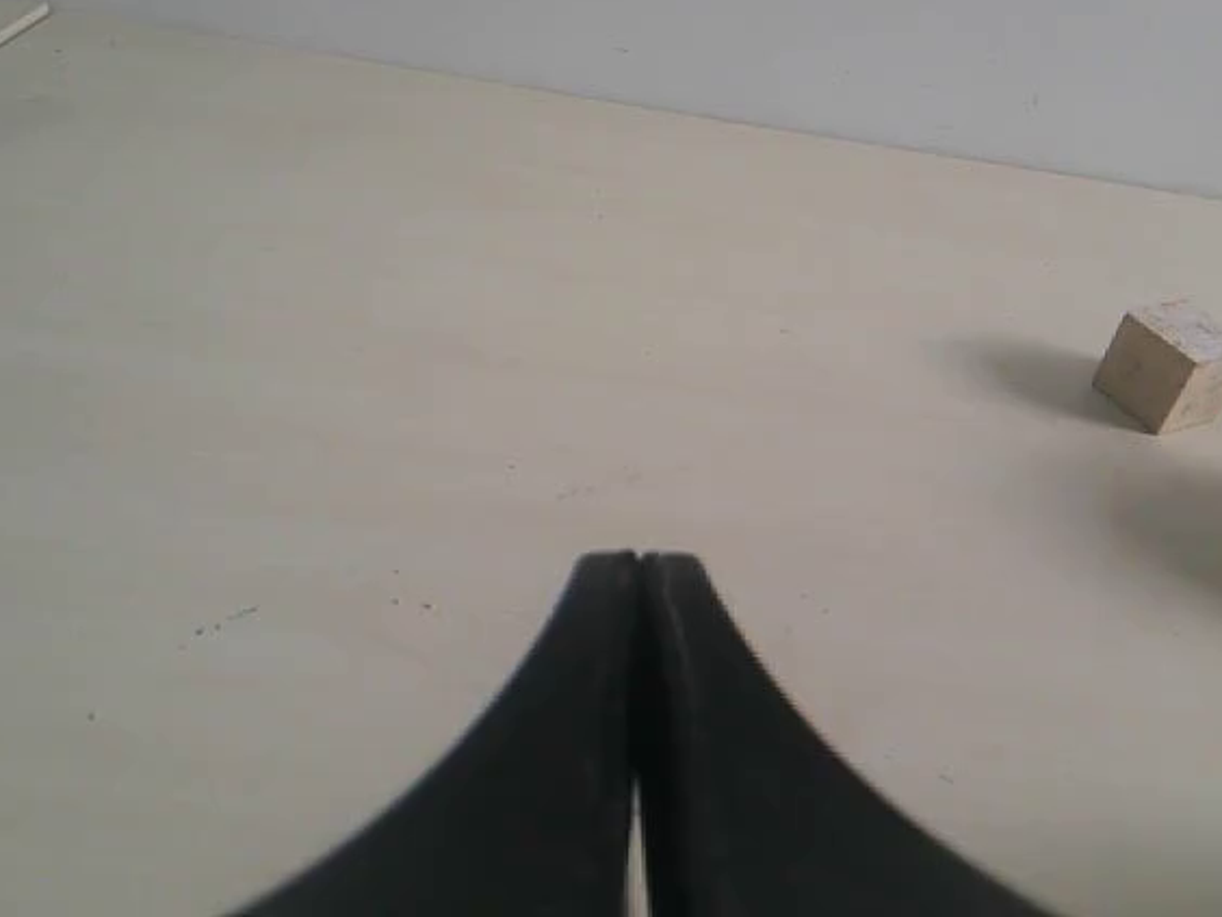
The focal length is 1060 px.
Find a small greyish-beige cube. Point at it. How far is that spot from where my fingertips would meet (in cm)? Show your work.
Where the fingertips would meet: pixel (652, 632), depth ≈ 12.0 cm
Small greyish-beige cube: pixel (1173, 365), depth ≈ 44.9 cm
Ahead = object depth − fingertip depth = 44.9 − 12.0 = 32.9 cm
Right of the fingertips ≈ 22.2 cm
Down from the fingertips ≈ -2.5 cm
Distance = √(ahead² + right² + down²) = √(32.9² + 22.2² + (-2.5)²) = 39.8 cm
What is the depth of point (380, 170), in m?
0.55
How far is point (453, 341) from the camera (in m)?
0.44
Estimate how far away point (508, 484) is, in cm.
37.7
